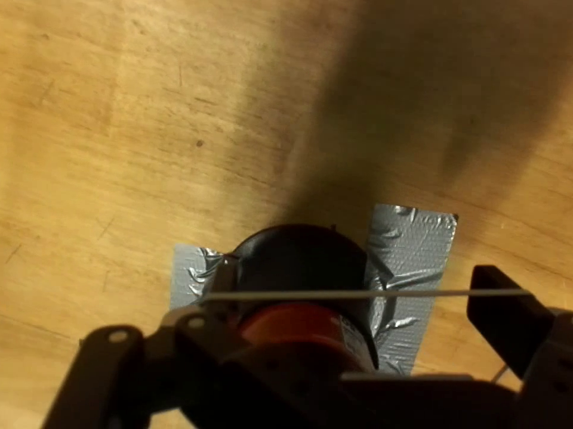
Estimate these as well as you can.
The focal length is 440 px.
The spot at x=205, y=262 is how far from the camera, in cm?
Answer:
28.2
Where along the depth axis is the spot at x=530, y=225, counting from the camera, in cm?
Answer:
26.2
How far does the camera sit from the spot at x=209, y=46, in cm?
Answer:
23.7
